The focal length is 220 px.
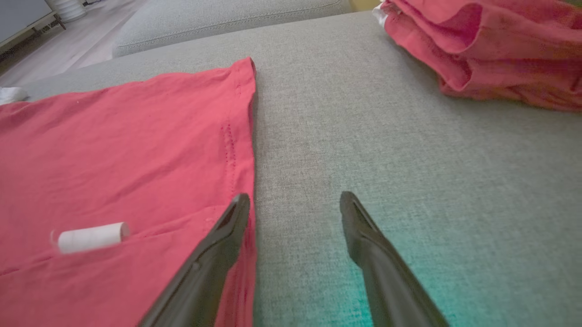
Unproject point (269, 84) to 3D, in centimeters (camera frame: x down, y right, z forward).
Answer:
(-7.8, -1.7, 18.0)

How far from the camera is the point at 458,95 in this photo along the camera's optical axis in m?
0.143

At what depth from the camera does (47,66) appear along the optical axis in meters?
1.484

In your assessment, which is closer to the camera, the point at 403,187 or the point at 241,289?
the point at 241,289

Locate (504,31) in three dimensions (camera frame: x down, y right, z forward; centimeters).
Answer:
(-7.8, 11.0, 10.9)

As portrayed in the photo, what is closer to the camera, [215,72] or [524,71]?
[524,71]

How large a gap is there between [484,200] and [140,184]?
182mm

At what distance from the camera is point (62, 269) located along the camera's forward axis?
91mm

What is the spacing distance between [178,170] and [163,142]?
0.031 metres

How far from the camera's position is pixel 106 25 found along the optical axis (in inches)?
74.94

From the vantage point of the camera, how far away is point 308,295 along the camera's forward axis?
3.64 inches

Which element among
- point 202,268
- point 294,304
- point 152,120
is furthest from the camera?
point 152,120

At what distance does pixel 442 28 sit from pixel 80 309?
0.780 ft

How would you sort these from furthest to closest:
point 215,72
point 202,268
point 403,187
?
1. point 215,72
2. point 403,187
3. point 202,268

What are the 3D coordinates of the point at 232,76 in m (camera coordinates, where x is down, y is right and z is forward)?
(-0.084, -0.047, 0.178)

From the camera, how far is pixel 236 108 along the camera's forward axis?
0.480 feet

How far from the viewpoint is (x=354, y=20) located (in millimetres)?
262

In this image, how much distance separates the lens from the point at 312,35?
240 mm

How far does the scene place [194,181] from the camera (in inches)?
4.85

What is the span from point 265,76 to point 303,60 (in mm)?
41

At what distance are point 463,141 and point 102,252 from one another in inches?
7.61

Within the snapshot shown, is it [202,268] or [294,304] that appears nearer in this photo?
[202,268]

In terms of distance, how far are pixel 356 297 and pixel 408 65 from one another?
18.1 cm
